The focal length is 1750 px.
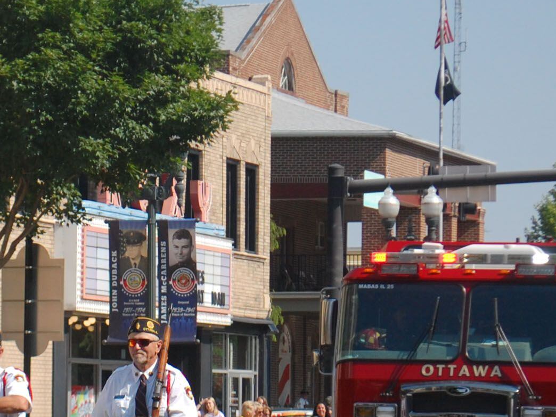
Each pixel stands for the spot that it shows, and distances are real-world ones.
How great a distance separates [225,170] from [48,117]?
16.5 metres

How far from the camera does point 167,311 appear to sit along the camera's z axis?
28.4 meters

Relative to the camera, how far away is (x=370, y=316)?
16.3 m

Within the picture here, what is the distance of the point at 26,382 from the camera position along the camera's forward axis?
34.5 ft

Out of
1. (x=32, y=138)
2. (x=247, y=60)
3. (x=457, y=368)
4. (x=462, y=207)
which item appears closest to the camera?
(x=457, y=368)

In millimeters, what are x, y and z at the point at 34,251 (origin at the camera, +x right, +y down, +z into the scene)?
(-3281, 577, 23496)

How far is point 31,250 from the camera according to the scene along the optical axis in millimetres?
23478

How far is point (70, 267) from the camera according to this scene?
29983 millimetres

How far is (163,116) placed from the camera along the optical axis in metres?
21.5

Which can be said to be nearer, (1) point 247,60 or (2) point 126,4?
(2) point 126,4

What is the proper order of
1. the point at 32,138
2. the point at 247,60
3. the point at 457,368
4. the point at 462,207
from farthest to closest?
the point at 247,60 → the point at 462,207 → the point at 32,138 → the point at 457,368

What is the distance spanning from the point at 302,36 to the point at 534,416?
45937mm

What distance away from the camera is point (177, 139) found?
887 inches

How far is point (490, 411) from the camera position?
15.7 m

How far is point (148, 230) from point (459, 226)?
3354cm

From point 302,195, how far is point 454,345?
32326 mm

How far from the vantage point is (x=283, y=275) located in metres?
47.9

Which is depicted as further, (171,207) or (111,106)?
(171,207)

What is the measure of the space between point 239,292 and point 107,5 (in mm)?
16729

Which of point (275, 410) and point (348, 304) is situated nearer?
point (348, 304)

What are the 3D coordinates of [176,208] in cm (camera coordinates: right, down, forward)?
(-199, 0, 3439)

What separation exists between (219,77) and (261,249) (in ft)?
14.7

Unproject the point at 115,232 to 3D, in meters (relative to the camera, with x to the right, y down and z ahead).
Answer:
(-2.69, 0.39, 29.03)
